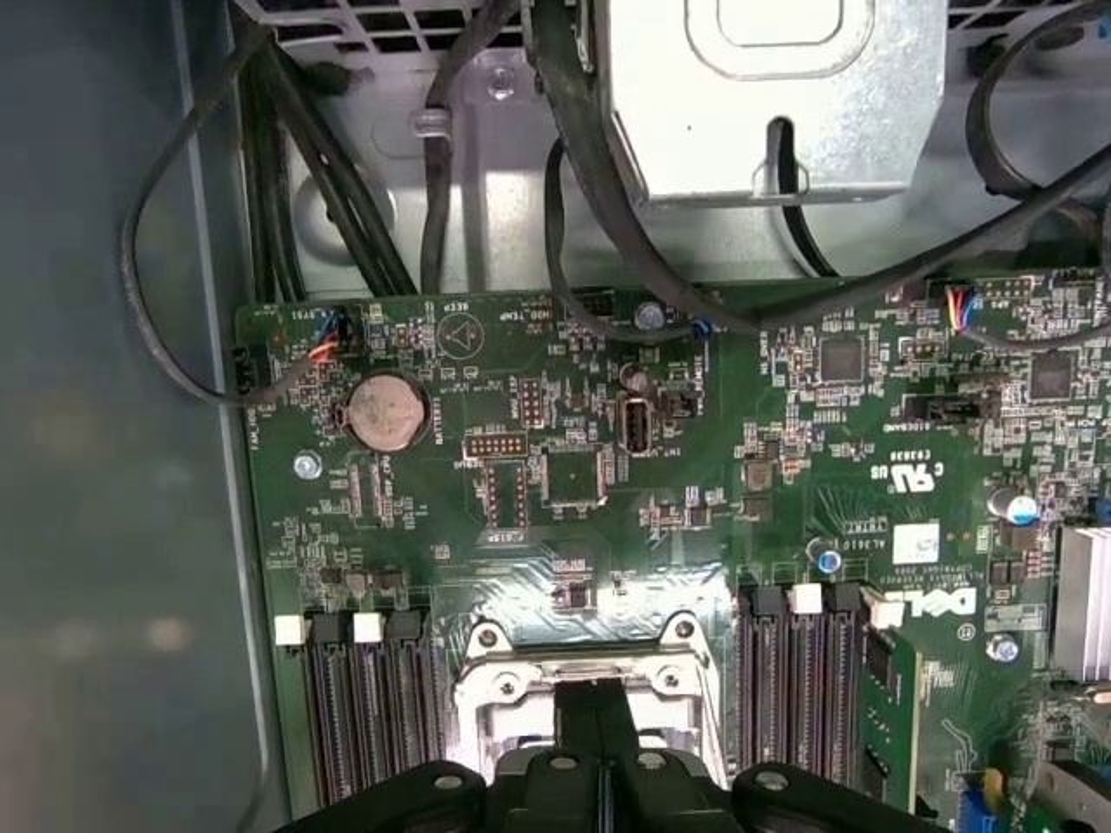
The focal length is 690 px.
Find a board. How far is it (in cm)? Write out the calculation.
Pixel: (587, 486)
Endpoints: (261, 554), (1054, 554)
Size in the image = 1054 - 261 = 793 px
Physical size: about 22.5 cm
Depth = focal length * physical size / size in the image = 690 * 22.5 / 793 = 19.6 cm
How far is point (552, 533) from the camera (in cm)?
19.2
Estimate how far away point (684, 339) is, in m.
0.185
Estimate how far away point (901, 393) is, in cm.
18.7
